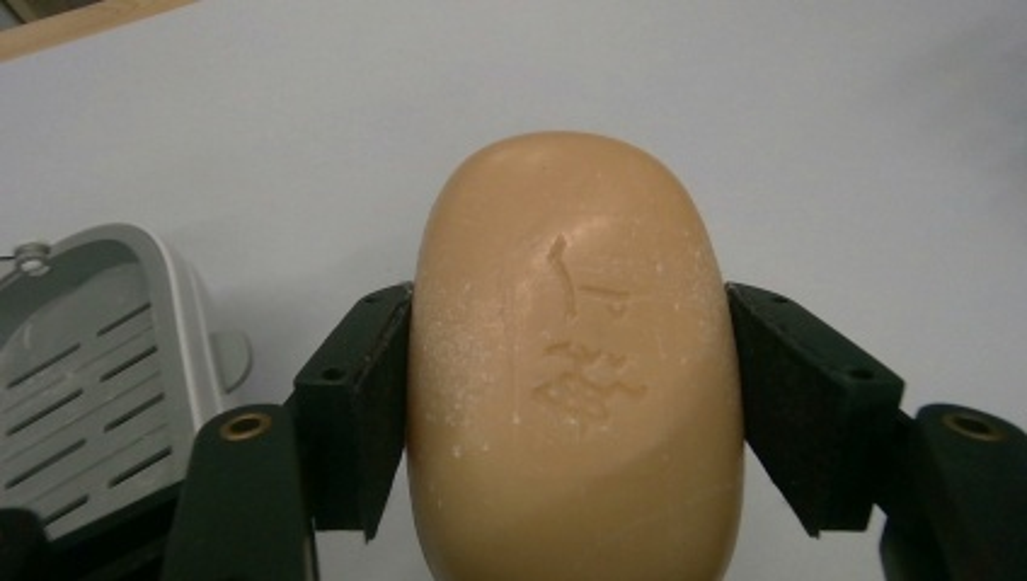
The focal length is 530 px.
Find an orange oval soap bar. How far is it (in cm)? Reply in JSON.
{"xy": [575, 410], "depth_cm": 7.4}
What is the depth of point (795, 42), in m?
0.283
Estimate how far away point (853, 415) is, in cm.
6.5
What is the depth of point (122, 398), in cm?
14.9
